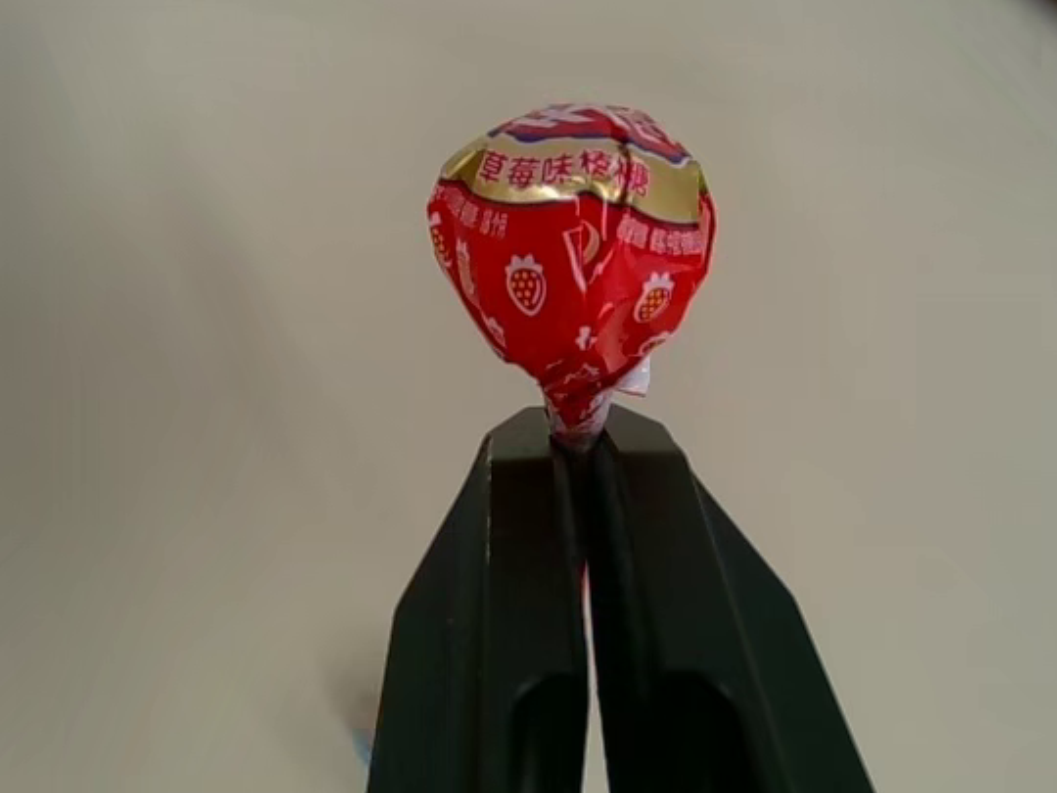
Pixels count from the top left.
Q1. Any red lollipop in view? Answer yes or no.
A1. Yes.

